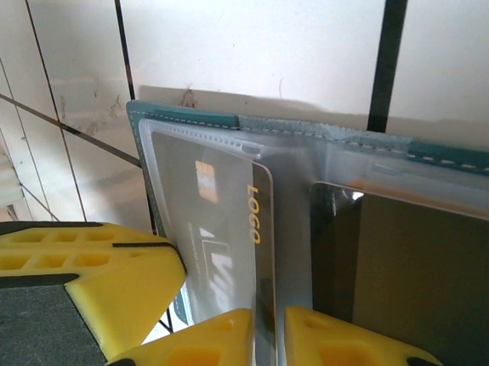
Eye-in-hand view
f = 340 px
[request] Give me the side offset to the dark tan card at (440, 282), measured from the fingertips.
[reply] Maybe 1.2 inches right.
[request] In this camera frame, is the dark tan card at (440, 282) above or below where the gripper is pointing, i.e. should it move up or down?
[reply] I'd say up.
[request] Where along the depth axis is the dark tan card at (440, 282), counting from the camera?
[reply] Close to 2.3 inches.
